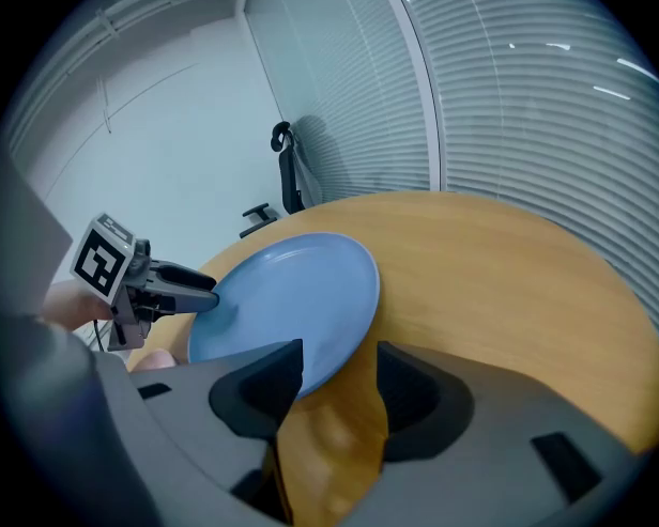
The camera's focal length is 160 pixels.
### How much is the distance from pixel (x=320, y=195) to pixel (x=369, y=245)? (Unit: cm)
Approximately 112 cm

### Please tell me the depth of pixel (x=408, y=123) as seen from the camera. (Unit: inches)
Approximately 14 in

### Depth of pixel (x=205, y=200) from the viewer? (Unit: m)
Approximately 1.16 m

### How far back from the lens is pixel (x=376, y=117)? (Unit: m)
Approximately 0.44 m

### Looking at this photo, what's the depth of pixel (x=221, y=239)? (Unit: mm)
Approximately 1383 mm

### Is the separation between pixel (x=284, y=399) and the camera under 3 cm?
No

